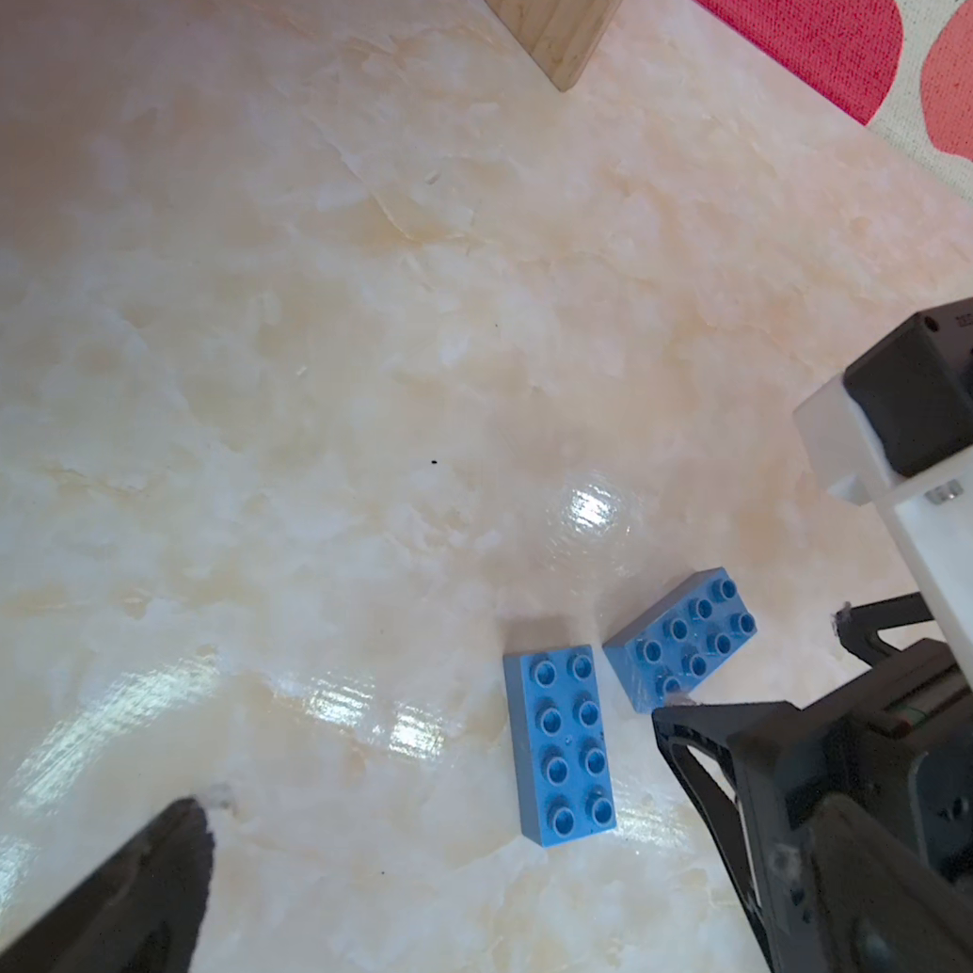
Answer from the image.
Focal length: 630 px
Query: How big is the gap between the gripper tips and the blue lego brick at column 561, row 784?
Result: 14.9 cm
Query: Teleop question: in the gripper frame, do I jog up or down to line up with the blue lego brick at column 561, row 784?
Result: down
